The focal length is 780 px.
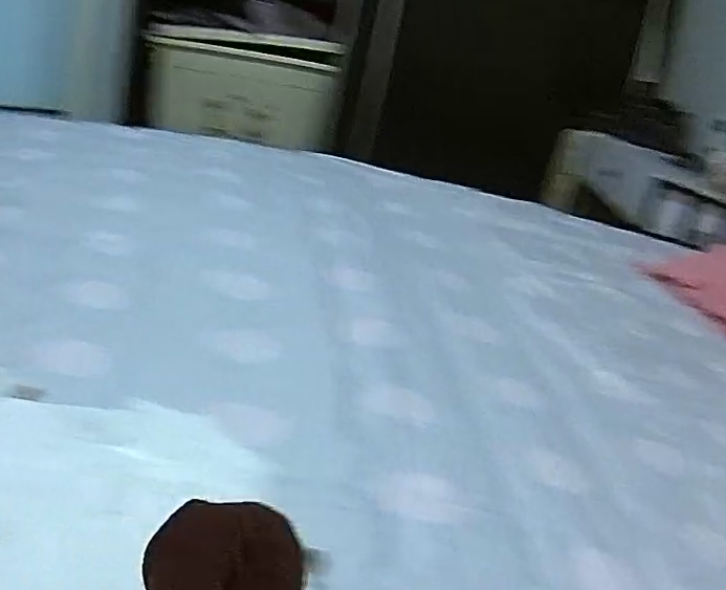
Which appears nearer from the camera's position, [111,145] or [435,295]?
[435,295]

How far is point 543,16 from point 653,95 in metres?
0.467

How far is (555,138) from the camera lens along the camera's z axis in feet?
8.523

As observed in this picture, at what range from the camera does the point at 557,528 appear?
27.38 inches

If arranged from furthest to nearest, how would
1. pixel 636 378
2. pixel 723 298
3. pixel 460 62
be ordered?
pixel 460 62 > pixel 723 298 > pixel 636 378

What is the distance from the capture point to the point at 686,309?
1.436 meters

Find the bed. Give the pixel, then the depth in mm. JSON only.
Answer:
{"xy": [281, 297], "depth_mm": 963}

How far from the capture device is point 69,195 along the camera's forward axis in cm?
111.8

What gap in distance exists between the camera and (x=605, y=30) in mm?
2499

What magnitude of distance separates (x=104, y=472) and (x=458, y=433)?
1.381ft

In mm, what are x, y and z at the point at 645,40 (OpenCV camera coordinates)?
(1018, -914, 2540)

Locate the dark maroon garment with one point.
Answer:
[223, 564]

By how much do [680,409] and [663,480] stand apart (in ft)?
0.712

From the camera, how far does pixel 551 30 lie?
2.469 meters

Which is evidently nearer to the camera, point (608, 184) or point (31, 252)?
point (31, 252)

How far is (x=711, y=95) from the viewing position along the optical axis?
2.310m

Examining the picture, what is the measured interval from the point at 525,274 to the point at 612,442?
0.470 metres

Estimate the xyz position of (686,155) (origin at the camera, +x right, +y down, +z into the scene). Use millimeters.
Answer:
(1011, -460, 2268)

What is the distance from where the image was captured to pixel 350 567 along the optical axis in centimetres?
56.9
